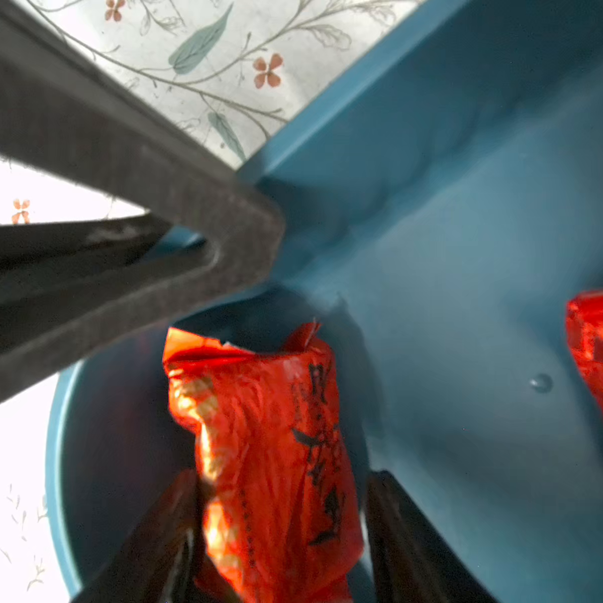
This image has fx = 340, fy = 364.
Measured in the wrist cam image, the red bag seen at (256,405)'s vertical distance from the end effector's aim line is 0.025 m up.
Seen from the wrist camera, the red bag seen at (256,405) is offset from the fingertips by 0.009 m to the left.
